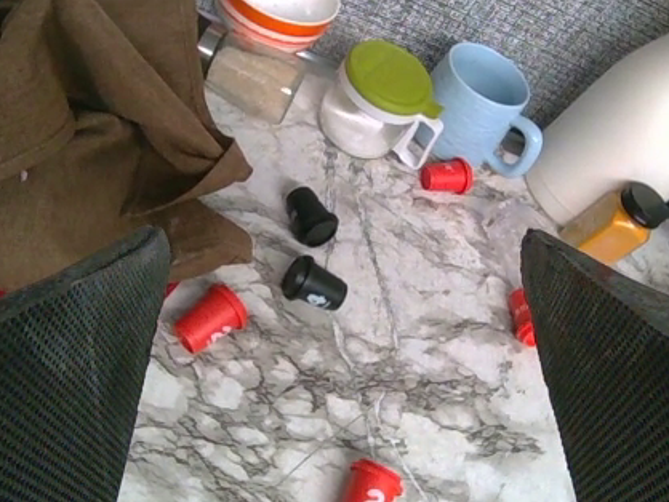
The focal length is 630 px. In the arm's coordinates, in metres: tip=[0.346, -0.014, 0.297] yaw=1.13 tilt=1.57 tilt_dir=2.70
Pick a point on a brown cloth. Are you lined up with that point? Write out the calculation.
Brown cloth: at (77, 138)
Where the gripper would land if it went straight down: (129, 497)
Gap right in the image ~ -0.083 m
Gap up in the image ~ 0.186 m
Image right, in the arm's axes = (cos(yaw), sin(yaw)) = (cos(1.13), sin(1.13)) = (0.427, 0.904)
Image up, in the arm's axes = (-sin(yaw), cos(yaw)) = (-0.904, 0.427)
Move = gap right * image right + gap up * image up = -0.083 * (0.427, 0.904) + 0.186 * (-0.904, 0.427) = (-0.204, 0.004) m
Target = tip + move = (0.346, -0.014) + (-0.204, 0.004) = (0.142, -0.010) m
Distance to move = sqrt((-0.204)**2 + 0.004**2) = 0.204 m
Lined up (within 0.02 m)? 0.204 >= 0.02, so no
